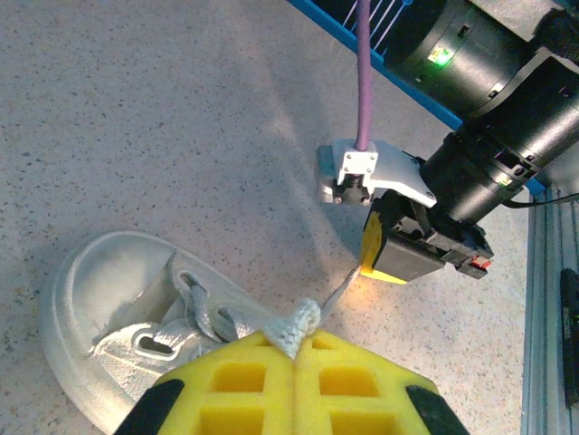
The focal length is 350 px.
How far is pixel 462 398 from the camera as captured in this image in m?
0.30

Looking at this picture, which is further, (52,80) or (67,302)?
(52,80)

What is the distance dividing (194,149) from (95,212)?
4.24 inches

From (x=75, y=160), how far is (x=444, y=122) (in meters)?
0.56

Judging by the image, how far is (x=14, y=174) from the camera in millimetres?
244

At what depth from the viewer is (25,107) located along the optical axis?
0.905 ft

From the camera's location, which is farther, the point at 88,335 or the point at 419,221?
the point at 419,221

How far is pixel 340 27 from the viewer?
650 mm

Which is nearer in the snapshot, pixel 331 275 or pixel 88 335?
pixel 88 335

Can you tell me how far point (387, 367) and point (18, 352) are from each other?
212mm

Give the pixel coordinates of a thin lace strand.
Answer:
(339,290)

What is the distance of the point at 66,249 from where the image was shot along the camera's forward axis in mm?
231

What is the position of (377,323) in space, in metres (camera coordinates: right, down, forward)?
(0.076, 0.091, 0.303)

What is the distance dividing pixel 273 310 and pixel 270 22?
1.469 feet

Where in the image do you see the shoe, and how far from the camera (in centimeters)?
(104, 307), 17.7 centimeters

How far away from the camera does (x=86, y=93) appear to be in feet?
1.01

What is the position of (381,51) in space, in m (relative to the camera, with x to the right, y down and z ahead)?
(0.171, -0.308, 0.651)

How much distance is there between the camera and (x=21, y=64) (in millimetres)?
297

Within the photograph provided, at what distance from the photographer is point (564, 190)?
0.62 m
